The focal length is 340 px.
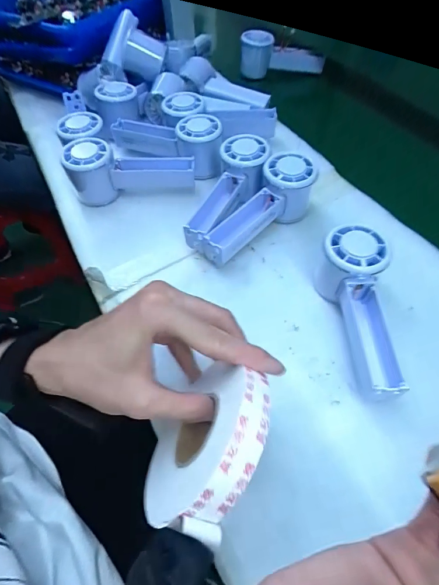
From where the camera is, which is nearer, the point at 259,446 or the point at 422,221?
the point at 259,446

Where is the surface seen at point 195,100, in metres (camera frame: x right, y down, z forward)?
(-0.031, -0.249, 0.433)

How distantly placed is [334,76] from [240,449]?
0.779 m

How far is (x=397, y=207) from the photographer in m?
1.028

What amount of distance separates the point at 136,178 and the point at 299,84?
1.594 ft

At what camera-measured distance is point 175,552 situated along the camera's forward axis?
148mm

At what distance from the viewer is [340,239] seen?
29.8cm

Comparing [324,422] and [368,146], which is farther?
[368,146]

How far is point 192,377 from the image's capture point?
0.261 m

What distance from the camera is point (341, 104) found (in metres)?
0.798

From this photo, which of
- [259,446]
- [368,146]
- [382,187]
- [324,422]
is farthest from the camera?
[382,187]

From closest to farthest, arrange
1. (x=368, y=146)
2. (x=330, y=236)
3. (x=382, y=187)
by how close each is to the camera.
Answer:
(x=330, y=236), (x=368, y=146), (x=382, y=187)

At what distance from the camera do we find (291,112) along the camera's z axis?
78.8 cm

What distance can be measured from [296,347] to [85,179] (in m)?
0.316

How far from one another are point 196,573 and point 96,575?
263mm

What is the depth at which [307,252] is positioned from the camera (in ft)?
1.205

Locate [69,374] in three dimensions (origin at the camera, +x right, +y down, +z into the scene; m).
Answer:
(-0.092, 0.050, 0.204)

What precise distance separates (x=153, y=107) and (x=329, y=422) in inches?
18.51

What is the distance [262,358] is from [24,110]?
582 millimetres

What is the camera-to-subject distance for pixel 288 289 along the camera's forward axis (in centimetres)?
34.2

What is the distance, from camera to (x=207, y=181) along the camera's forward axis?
0.449 meters

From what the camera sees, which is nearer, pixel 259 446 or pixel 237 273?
pixel 259 446

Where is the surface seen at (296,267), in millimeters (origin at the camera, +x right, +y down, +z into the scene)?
(82, -27, 360)
